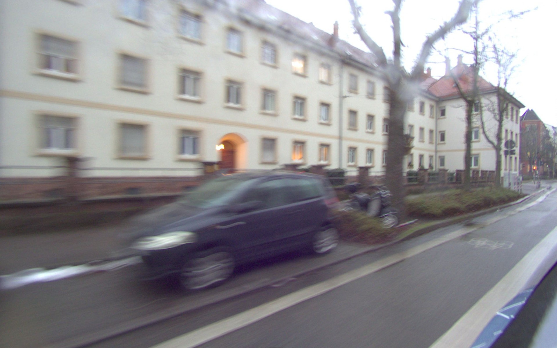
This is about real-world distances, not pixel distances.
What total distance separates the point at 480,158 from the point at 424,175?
18621mm

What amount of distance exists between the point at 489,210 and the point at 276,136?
1169 centimetres

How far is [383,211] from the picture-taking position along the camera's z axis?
295 inches

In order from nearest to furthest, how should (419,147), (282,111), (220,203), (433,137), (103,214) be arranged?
(220,203) → (103,214) → (282,111) → (419,147) → (433,137)

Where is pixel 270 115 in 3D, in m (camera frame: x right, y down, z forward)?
(-0.27, -3.39, 18.37)

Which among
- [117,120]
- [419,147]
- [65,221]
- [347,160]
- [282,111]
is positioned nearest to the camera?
[65,221]

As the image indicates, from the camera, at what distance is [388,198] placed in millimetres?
8228

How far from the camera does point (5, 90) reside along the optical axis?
10410 mm

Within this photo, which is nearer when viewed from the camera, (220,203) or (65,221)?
(220,203)

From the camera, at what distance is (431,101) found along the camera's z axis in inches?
1342

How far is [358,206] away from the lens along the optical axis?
8111 millimetres

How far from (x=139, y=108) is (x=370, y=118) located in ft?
64.7

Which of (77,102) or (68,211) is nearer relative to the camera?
(68,211)

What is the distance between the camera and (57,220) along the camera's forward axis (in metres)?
6.52

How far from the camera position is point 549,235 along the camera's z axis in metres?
6.85

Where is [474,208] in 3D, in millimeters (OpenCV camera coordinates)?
(7498, 1372, 10833)

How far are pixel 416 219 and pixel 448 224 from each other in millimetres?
1089

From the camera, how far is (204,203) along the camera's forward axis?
5.08 metres

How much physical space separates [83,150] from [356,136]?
63.8 feet

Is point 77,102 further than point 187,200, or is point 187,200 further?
point 77,102

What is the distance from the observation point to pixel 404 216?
8168mm

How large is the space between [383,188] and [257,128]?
11253 millimetres

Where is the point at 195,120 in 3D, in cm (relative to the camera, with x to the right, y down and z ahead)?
(-415, -255, 1510)
